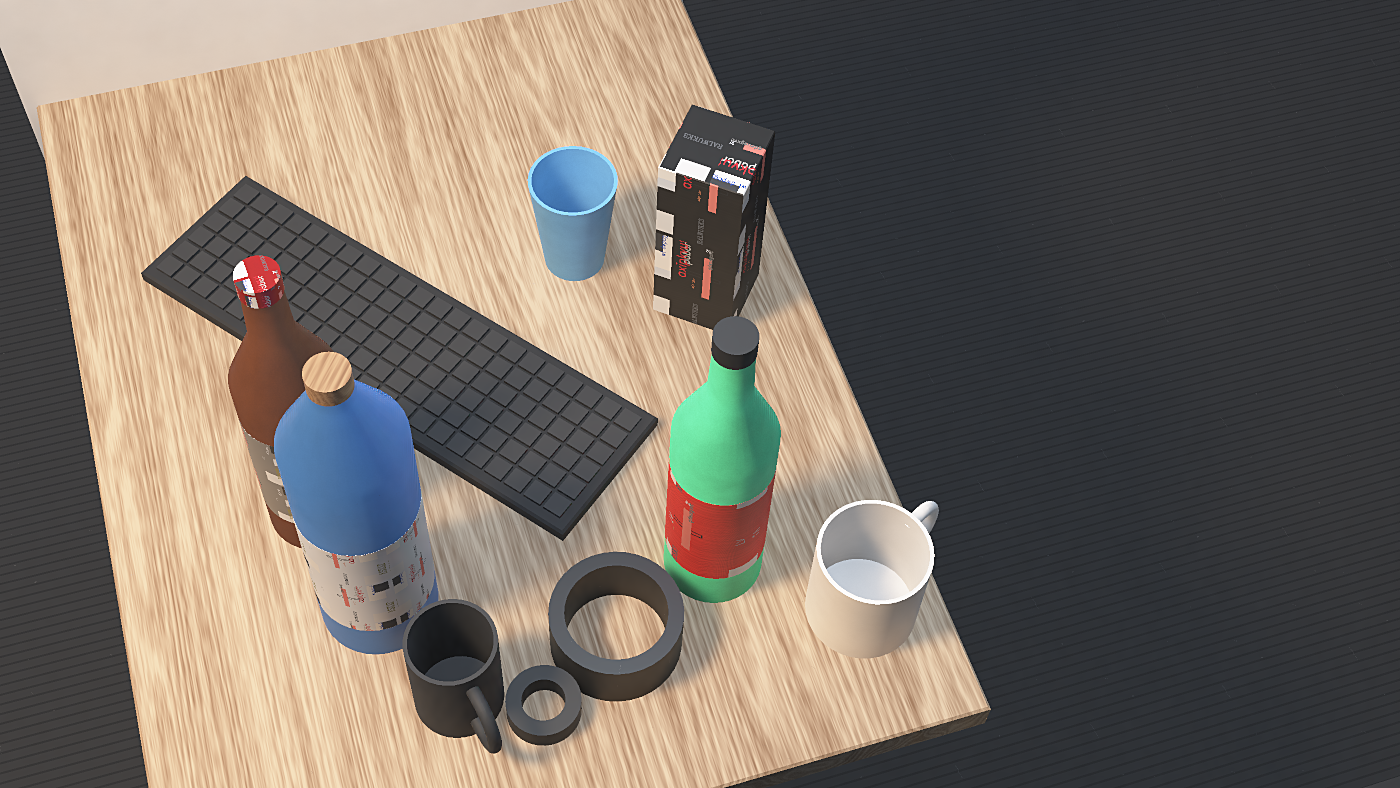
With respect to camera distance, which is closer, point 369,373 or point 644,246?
point 369,373

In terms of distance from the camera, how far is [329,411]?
111.2cm

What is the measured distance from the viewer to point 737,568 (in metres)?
1.334

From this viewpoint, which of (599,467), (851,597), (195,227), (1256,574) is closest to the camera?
(851,597)

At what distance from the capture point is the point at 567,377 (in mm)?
1461

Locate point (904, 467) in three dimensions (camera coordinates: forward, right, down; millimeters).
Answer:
(2479, 281, 101)

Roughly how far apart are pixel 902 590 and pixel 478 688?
34.2 cm

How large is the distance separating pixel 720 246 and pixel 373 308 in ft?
0.979

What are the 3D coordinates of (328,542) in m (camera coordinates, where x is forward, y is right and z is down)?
(1.197, -0.247, 0.099)

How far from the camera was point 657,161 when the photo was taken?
5.288ft

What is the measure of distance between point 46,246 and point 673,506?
5.416ft

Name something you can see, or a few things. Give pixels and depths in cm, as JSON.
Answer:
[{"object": "bottle", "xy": [356, 505], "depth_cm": 115.6}, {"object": "mug", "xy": [455, 655], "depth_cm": 133.5}]

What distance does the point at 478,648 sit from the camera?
131.7 cm

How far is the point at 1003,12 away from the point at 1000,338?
2.164 ft

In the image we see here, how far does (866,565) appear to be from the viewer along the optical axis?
139.3 cm

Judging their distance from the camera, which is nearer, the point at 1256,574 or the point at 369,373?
the point at 369,373

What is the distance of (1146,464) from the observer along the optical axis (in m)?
2.498

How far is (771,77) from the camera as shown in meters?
2.865
